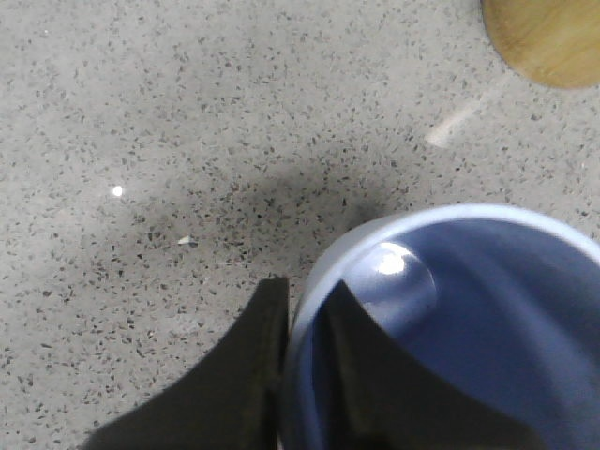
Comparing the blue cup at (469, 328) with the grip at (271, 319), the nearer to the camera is the grip.
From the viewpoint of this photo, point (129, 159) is 203mm away.
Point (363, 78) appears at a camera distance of 215mm.
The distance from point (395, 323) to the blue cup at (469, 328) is 31mm.
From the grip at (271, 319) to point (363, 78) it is 149mm.
